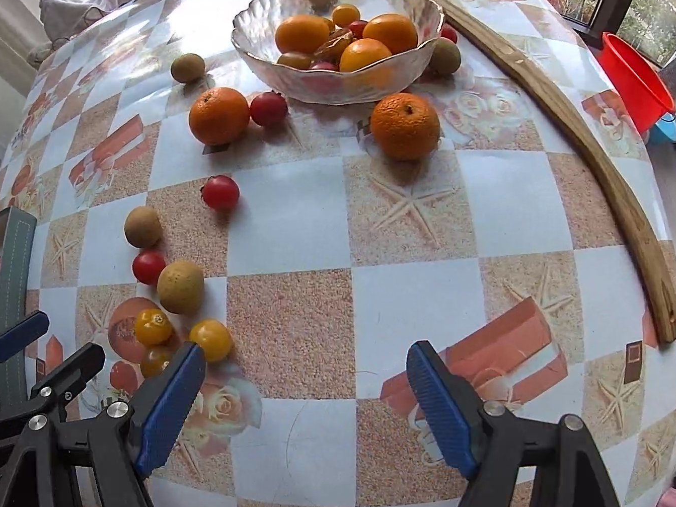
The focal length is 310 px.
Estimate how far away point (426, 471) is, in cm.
12.0
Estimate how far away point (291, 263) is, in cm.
15.8
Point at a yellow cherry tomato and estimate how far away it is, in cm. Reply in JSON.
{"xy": [210, 333], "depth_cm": 14.0}
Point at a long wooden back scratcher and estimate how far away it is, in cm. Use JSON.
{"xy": [501, 47], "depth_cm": 15.0}
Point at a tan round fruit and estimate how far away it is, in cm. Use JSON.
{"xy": [179, 287], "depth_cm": 14.3}
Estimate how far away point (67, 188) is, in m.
0.217
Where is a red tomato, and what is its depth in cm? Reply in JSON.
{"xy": [221, 192], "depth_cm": 15.9}
